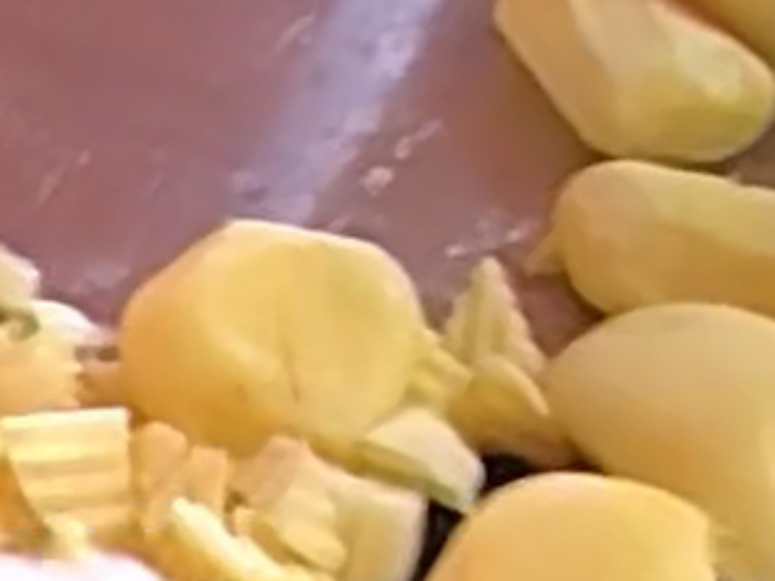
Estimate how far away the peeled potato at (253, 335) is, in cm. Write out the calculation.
Edge pixels: (118, 335), (427, 335)
True size ≈ 7.1 cm
Size in the image = 427 - 118 = 309 px
Focal length ≈ 1960 px
Depth = focal length * true size / size in the image = 1960 * 7.1 / 309 = 45.0 cm
